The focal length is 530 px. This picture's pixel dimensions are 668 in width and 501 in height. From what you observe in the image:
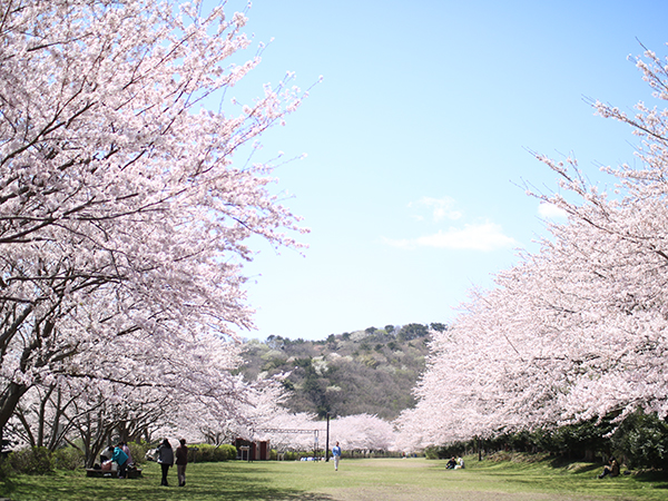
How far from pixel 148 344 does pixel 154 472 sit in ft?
42.4

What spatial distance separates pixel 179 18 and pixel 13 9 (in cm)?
215

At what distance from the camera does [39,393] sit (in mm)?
17641

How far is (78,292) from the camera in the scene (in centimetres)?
997

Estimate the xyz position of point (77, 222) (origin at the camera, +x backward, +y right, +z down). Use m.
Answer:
(-7.04, -3.40, -0.38)

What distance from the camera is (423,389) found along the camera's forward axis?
43.0m

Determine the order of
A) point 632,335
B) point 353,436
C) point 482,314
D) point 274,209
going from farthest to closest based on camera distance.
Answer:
point 353,436, point 482,314, point 632,335, point 274,209

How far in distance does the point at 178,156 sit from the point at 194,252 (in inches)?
58.3

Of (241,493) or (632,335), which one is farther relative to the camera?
(241,493)

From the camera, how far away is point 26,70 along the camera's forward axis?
675 cm

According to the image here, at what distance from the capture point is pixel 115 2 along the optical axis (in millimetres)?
7109

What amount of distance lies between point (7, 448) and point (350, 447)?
57.6m

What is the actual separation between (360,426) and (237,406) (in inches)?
2475

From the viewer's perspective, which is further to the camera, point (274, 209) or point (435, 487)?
point (435, 487)

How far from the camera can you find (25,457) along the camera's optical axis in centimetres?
1579

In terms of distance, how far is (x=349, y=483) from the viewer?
18219 mm

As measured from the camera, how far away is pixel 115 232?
25.5 feet

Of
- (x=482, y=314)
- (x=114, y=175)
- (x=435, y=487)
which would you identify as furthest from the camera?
(x=482, y=314)

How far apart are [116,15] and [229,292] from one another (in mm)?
5036

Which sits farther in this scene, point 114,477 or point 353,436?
point 353,436

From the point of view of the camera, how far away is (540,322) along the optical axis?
1417 centimetres

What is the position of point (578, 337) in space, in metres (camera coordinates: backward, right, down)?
(-12.32, 5.66, 2.02)

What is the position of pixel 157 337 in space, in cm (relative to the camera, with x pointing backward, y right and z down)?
(-977, -324, 161)
